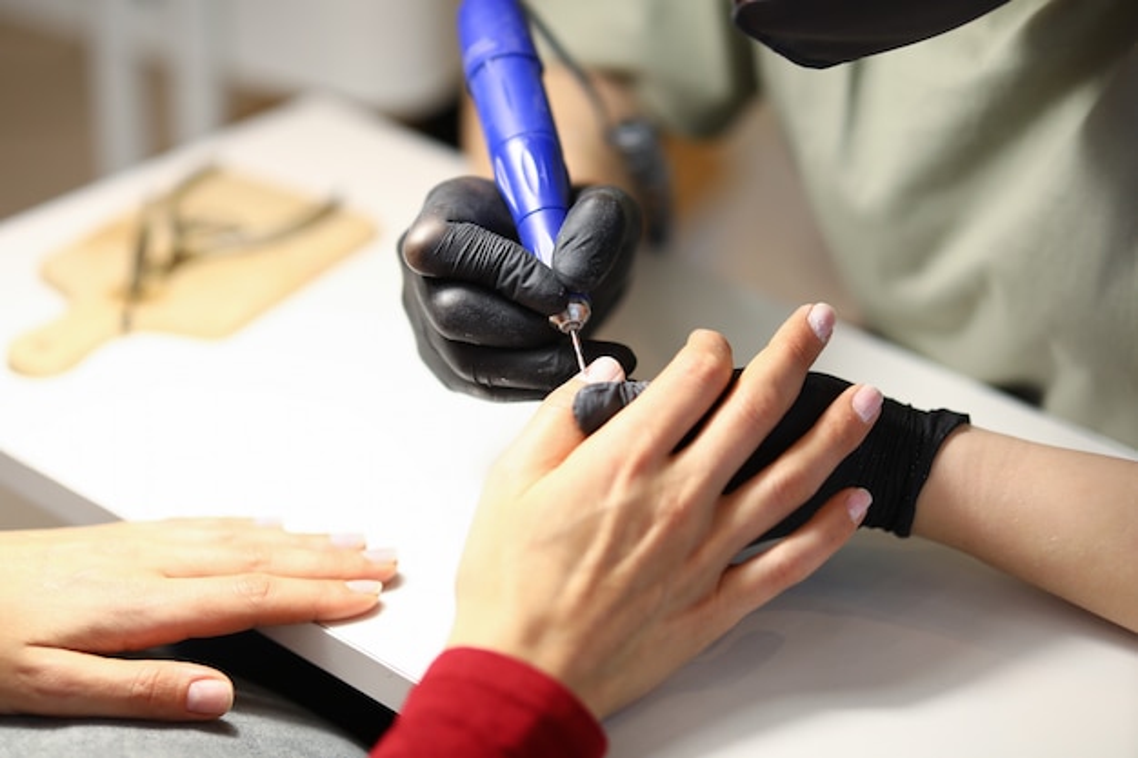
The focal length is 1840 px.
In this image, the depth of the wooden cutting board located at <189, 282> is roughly 98.3cm.
